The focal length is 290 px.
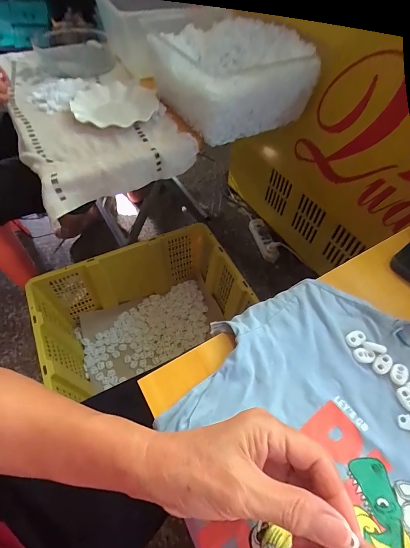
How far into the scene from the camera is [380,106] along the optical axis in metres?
0.554

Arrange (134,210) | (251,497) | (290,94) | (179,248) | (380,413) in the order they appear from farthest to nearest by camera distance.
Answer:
1. (134,210)
2. (179,248)
3. (290,94)
4. (380,413)
5. (251,497)

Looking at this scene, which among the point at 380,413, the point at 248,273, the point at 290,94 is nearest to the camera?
the point at 380,413

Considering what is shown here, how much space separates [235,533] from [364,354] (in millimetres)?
204

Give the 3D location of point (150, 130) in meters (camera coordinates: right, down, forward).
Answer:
(-0.113, -0.301, 0.614)

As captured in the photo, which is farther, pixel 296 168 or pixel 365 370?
pixel 296 168

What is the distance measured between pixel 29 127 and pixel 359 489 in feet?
2.572

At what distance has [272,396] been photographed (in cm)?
28.7

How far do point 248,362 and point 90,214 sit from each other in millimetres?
944

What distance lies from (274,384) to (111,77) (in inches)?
32.96

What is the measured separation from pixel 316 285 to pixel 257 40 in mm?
604

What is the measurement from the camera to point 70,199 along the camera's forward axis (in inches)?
21.10

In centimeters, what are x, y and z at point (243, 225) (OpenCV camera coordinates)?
(14.6, -18.5, 112.3)

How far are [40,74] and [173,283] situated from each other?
679 mm

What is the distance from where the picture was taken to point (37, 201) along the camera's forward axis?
734 millimetres

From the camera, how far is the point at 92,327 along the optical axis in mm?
883

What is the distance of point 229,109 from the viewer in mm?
554

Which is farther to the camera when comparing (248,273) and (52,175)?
(248,273)

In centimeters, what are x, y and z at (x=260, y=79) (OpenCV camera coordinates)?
(10.3, -36.1, 54.6)

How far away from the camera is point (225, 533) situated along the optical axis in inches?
9.01

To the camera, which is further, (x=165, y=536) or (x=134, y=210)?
(x=134, y=210)

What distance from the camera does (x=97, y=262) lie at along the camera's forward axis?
73.6 cm

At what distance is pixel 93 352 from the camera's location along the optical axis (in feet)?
2.726
